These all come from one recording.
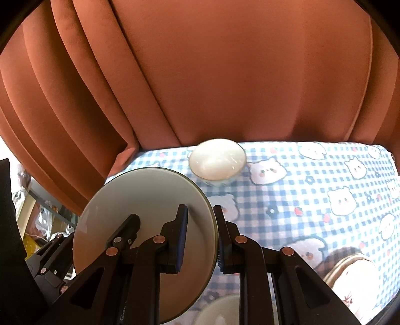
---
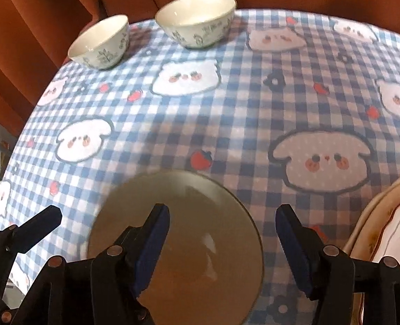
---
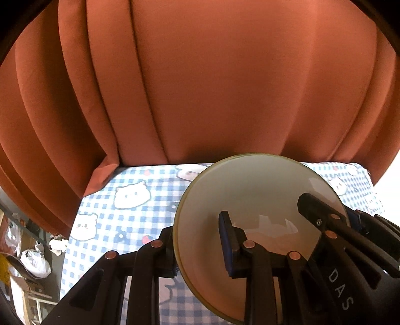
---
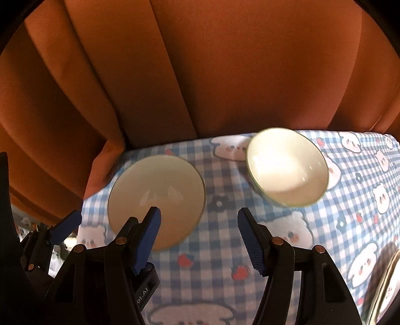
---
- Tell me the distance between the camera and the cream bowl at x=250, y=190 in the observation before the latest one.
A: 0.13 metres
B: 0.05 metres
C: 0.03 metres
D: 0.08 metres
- A: 0.13 metres
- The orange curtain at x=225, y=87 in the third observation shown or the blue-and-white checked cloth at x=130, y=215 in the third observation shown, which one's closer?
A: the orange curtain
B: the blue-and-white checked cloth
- A: the orange curtain
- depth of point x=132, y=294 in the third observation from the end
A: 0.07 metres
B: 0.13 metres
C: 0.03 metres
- A: 0.07 metres
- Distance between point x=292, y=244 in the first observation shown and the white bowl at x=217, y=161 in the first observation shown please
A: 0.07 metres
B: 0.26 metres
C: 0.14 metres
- B: 0.26 metres
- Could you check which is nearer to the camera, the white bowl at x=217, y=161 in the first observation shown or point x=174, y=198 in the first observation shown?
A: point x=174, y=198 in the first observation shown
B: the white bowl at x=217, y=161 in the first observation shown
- A: point x=174, y=198 in the first observation shown
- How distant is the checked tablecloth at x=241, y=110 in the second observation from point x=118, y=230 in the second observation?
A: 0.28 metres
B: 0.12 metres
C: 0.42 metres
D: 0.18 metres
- D: 0.18 metres
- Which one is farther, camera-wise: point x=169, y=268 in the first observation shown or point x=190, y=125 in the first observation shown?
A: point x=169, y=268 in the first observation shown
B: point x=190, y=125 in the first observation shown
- B: point x=190, y=125 in the first observation shown
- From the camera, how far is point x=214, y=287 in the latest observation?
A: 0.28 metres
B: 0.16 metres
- B: 0.16 metres
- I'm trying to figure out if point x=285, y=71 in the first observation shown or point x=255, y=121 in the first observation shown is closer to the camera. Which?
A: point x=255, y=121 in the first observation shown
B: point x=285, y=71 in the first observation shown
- B: point x=285, y=71 in the first observation shown
